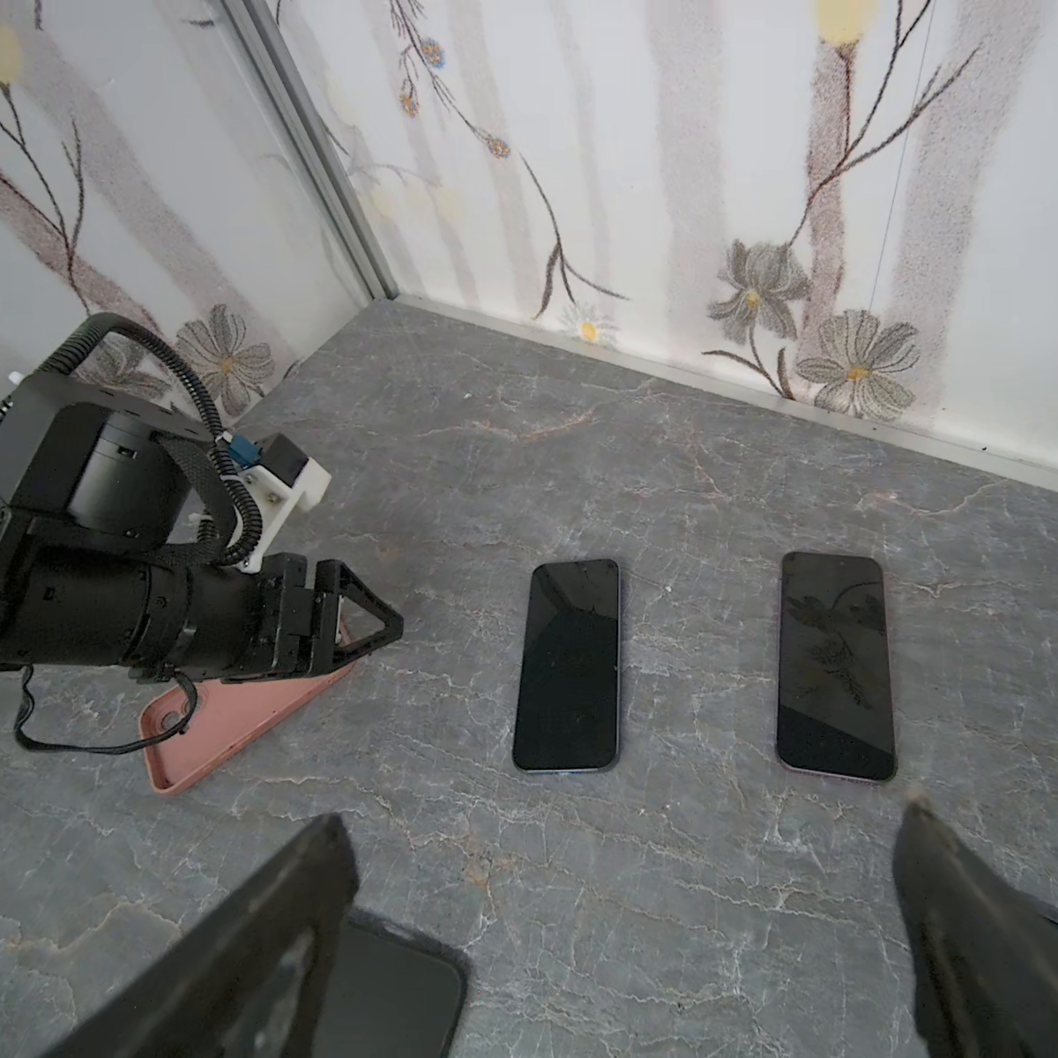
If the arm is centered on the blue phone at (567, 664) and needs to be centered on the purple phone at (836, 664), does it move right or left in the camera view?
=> right
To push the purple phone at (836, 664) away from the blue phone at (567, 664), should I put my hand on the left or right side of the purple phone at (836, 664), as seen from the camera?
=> left
